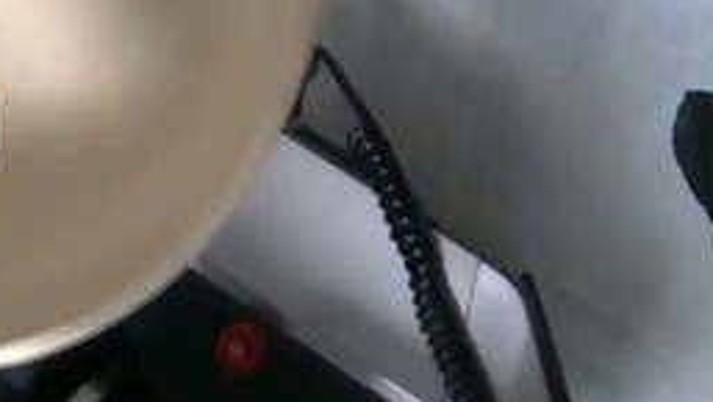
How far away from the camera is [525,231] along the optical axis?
723mm

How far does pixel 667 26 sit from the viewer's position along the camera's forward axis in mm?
638

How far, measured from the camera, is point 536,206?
71.9 cm

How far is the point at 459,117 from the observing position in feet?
2.374

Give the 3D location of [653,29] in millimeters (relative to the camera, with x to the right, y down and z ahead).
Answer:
(207, -122, 650)

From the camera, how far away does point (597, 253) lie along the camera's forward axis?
71.2 centimetres

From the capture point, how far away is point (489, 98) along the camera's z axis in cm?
71.6

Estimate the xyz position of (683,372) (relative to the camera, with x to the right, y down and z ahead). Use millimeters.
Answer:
(241, 127, 707)

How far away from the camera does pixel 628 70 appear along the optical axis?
0.690 meters

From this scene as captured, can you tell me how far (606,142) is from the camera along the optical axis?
27.61 inches

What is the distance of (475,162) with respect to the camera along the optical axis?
0.724 meters
